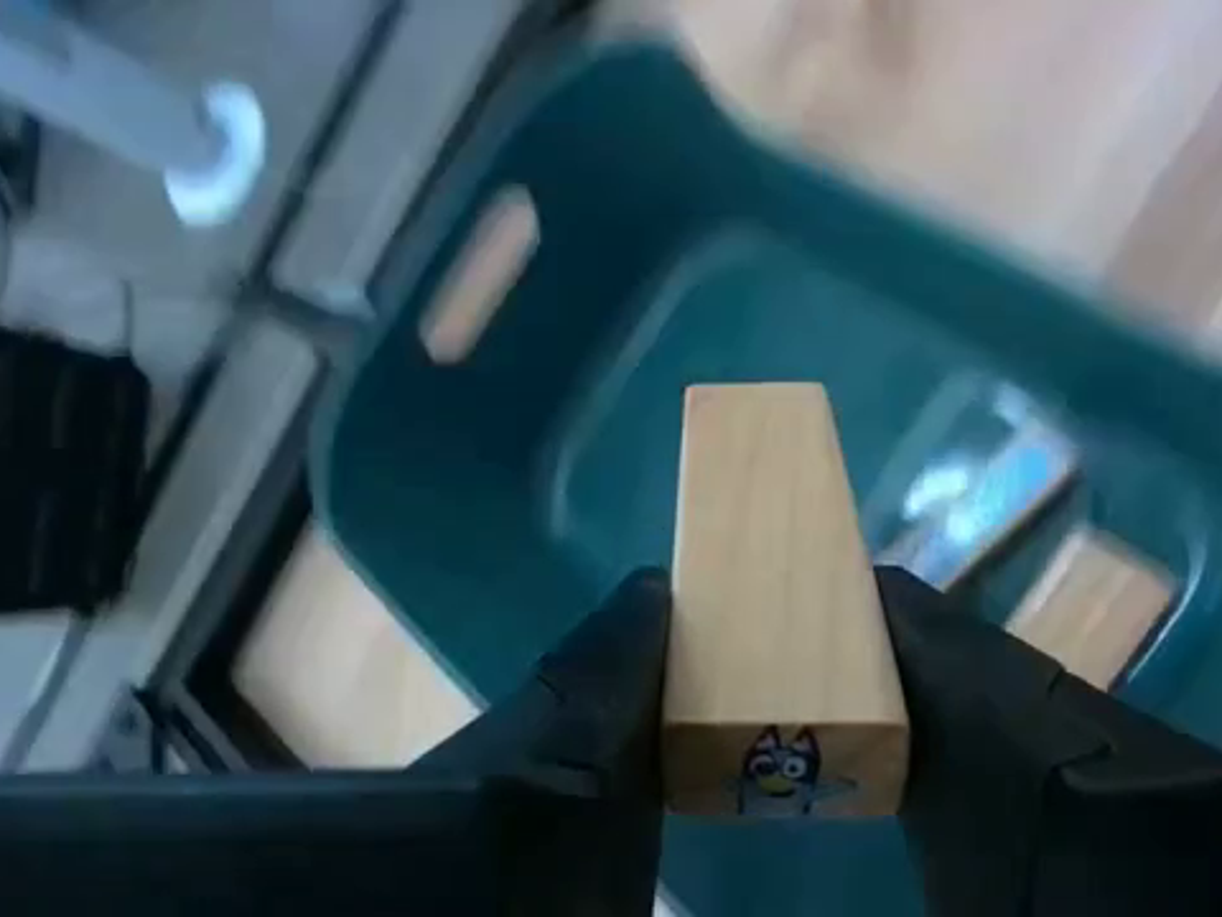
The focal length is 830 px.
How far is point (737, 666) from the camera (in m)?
0.086
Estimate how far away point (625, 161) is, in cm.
23.4
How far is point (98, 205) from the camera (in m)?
1.985
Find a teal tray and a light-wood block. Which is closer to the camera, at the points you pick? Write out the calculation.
Teal tray: at (627, 436), depth ≈ 26.1 cm
Light-wood block: at (772, 551), depth ≈ 10.1 cm
Depths: 10.1 < 26.1
Closer: light-wood block
